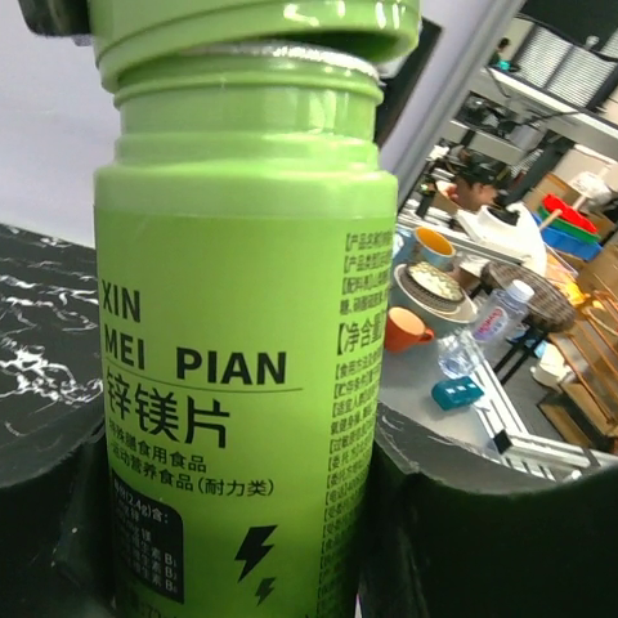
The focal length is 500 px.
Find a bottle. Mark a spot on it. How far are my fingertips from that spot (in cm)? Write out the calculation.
Where the fingertips would meet: pixel (238, 379), depth ≈ 14.9 cm
Bottle: pixel (245, 198), depth ≈ 6.2 cm
Forward = object depth − fingertip depth = 6.2 − 14.9 = -8.7 cm
Right of the fingertips ≈ 0.2 cm
Down from the fingertips ≈ -3.3 cm
Straight-line distance = √(forward² + right² + down²) = √((-8.7)² + 0.2² + (-3.3)²) = 9.3 cm
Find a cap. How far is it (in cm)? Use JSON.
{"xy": [519, 290], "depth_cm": 71.8}
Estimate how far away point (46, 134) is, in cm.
71.1
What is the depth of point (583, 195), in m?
3.91
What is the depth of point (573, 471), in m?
0.73
